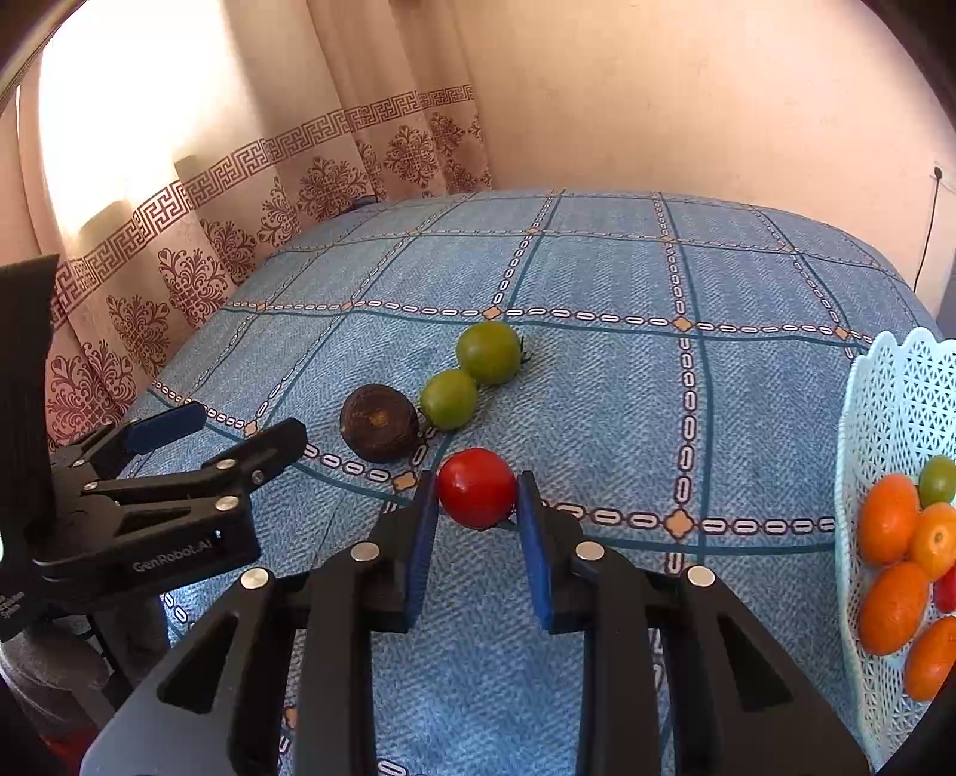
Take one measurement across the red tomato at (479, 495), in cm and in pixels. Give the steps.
Real span ≈ 2.9 cm
Edge pixels: (464, 449), (490, 527)
Apparent span = √((490 − 464)² + (527 − 449)²) = 82 px
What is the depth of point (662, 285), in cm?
22.8
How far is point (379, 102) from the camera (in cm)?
55.2
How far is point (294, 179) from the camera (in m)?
0.518
